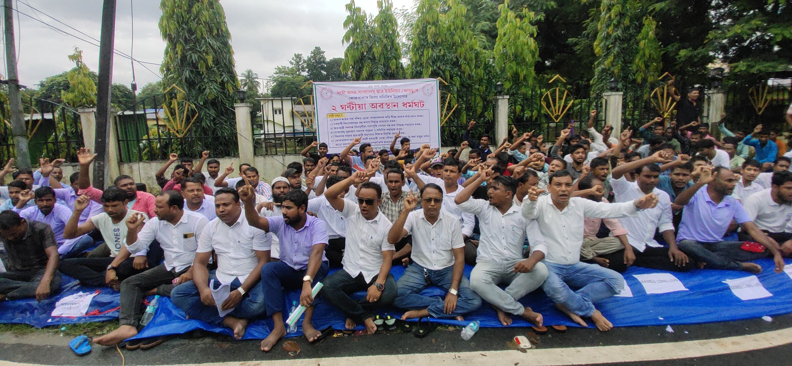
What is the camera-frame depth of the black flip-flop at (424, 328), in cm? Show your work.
Edge pixels: (416, 326), (437, 326)
Real size across the view ≈ 19.0 cm
Size in pixels = 437 - 416 = 21 px
Focal length ≈ 410 px
Depth = focal length · real size / size in pixels = 410 · 19.0 / 21 = 371.0 cm
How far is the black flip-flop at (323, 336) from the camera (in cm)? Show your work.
Edge pixels: (310, 342), (333, 328)
Real size across the view ≈ 23.4 cm
Size in pixels = √((333 - 310)² + (342 - 328)²) = 27 px
Depth = focal length · real size / size in pixels = 410 · 23.4 / 27 = 355.3 cm
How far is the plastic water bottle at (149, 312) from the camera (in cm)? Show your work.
Edge pixels: (157, 295), (143, 326)
Real size across the view ≈ 31.9 cm
Size in pixels = √((157 - 143)² + (326 - 295)²) = 34 px
Depth = focal length · real size / size in pixels = 410 · 31.9 / 34 = 384.7 cm
